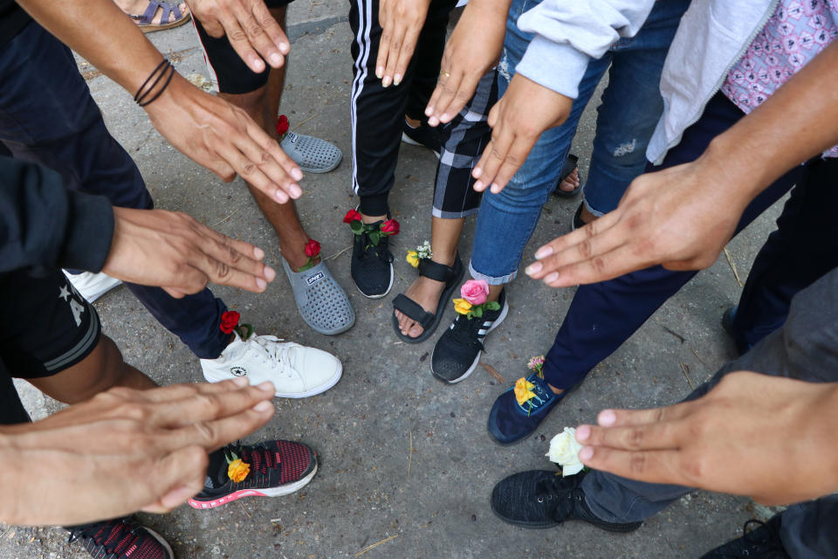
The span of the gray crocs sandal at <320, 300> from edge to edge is 103 mm.
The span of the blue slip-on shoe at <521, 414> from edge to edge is 87 mm.
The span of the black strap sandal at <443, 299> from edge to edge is 99 mm.
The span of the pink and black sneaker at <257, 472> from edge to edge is 91 mm.
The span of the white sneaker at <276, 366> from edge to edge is 107 mm.
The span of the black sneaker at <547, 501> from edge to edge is 97 mm.
